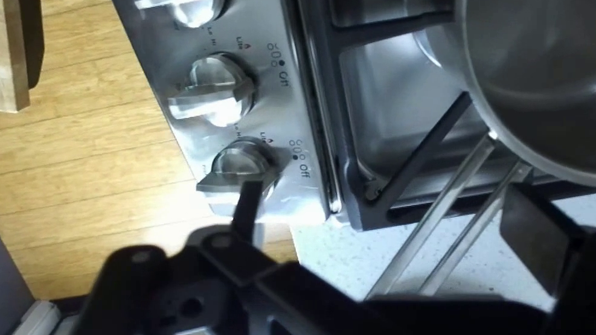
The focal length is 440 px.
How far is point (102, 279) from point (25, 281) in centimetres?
187.7

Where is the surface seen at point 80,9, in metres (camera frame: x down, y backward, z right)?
(-0.443, -1.226, -0.608)

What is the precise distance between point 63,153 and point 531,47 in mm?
1454

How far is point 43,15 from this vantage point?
1239 millimetres

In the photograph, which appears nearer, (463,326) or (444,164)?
(463,326)

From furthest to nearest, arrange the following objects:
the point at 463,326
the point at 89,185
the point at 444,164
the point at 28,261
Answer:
the point at 28,261
the point at 89,185
the point at 444,164
the point at 463,326

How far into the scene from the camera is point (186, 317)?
0.12m

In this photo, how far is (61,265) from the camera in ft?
5.31

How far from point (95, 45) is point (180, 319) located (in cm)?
134.0

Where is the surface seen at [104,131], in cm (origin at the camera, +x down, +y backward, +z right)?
(-11.2, -138.6, -60.7)

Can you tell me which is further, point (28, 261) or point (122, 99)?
point (28, 261)

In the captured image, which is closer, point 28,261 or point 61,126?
point 61,126

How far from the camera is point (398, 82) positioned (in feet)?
1.13

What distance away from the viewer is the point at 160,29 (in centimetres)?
31.6

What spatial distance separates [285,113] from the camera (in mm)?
311

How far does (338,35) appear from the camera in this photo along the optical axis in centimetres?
27.4

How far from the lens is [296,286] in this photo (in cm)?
9.1

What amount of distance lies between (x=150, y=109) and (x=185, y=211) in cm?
36.8

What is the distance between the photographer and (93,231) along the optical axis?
154.9 centimetres

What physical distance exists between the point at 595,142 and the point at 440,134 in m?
0.09

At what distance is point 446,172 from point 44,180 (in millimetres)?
1472

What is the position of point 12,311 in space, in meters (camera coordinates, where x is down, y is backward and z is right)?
(0.508, -1.589, -1.008)

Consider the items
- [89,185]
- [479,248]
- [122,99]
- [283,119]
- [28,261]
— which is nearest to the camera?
[283,119]
